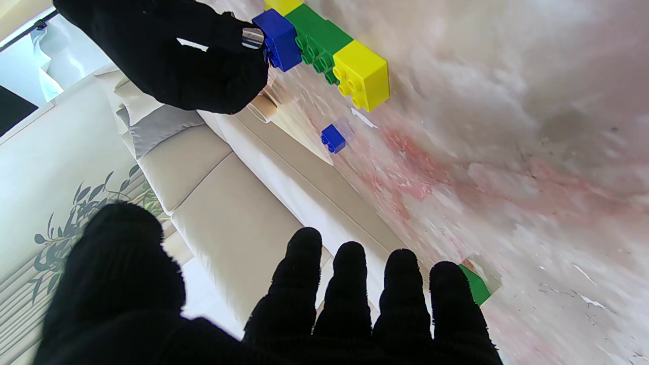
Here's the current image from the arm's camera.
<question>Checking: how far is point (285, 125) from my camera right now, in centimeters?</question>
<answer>Close to 72.5 cm.</answer>
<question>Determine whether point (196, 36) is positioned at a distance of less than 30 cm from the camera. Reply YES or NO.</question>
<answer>YES</answer>
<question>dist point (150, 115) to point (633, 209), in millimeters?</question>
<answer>Just about 1004 mm.</answer>
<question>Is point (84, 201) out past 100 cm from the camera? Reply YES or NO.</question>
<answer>NO</answer>
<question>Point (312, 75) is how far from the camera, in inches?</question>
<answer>It's roughly 12.1 in from the lens.</answer>
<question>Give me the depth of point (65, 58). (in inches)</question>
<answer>Looks like 84.9 in.</answer>
